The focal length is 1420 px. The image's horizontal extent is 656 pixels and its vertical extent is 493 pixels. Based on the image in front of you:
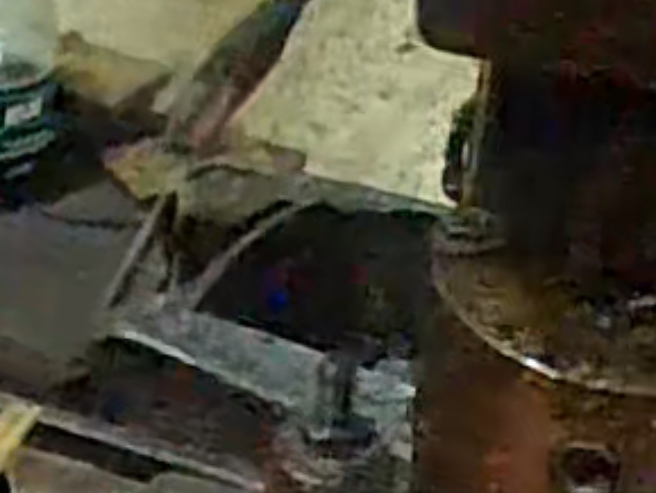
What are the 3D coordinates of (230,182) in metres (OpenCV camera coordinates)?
(-0.061, -0.040, 0.895)

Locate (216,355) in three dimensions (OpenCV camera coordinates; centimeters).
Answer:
(-5.7, 5.7, 73.8)

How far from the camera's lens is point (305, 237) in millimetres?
846

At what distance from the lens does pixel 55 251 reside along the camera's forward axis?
1.705 meters

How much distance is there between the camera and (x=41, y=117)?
1.655 m

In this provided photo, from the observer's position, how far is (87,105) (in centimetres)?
168.3

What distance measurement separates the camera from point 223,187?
2.931 feet

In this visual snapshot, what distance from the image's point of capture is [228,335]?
29.13 inches

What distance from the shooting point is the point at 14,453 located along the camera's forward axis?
576mm

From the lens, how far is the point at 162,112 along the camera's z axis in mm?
1740

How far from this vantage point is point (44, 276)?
170.0 cm
